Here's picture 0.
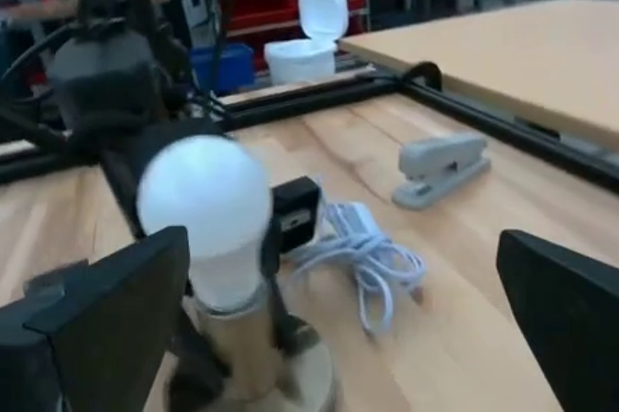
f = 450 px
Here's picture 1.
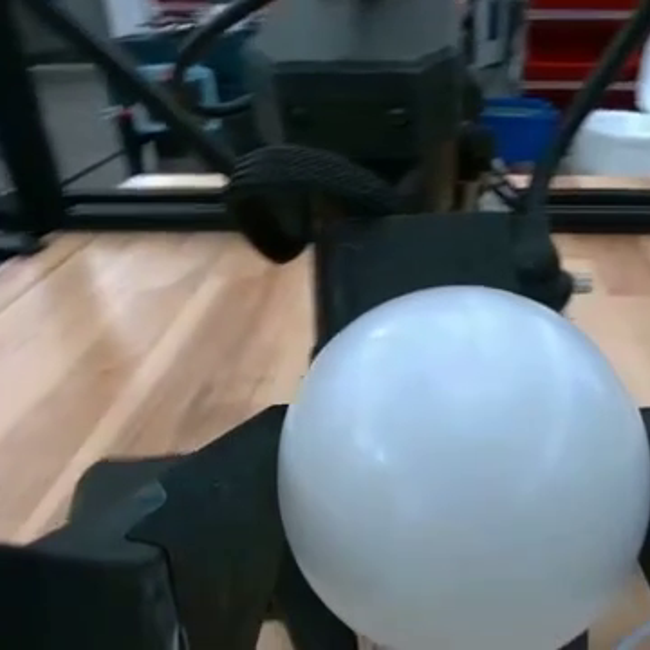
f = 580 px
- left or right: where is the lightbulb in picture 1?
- right
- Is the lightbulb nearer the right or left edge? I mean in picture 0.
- left
